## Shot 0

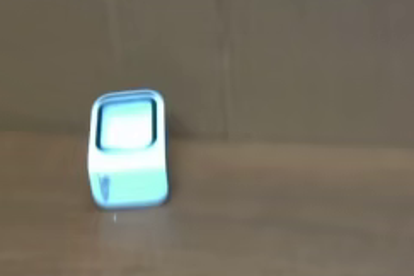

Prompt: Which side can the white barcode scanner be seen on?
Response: Left

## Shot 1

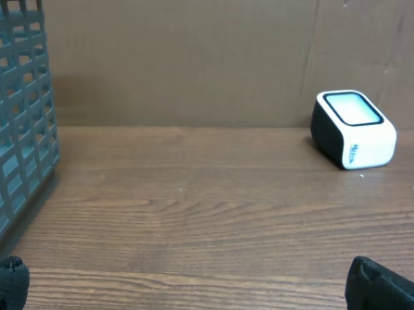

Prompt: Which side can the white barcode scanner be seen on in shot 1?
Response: Right

